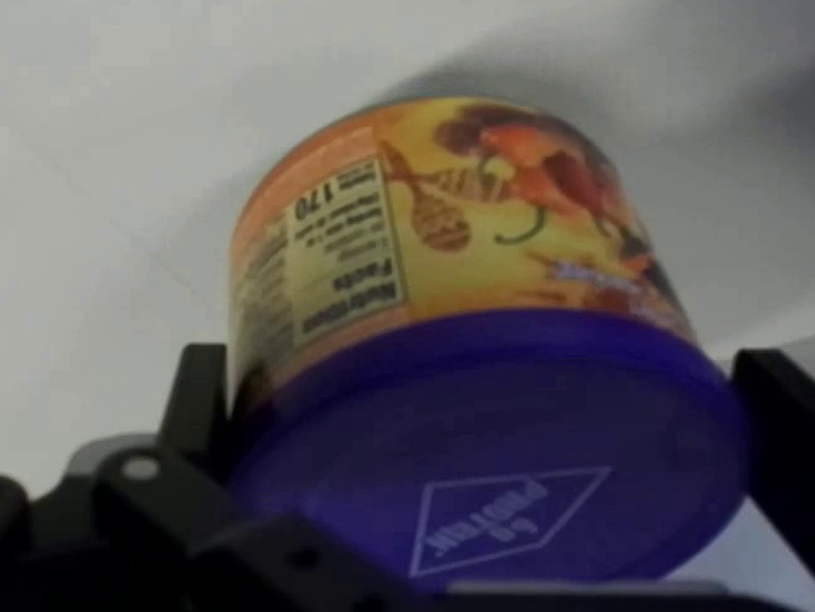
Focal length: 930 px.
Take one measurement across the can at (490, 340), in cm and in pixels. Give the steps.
True size ~ 7.2 cm
Edges: (231, 344), (694, 337)
Apparent size = sqrt((694 - 231)**2 + (344 - 337)**2) = 463 px
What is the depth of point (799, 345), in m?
0.264
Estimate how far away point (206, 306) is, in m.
0.247
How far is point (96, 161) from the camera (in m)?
0.211
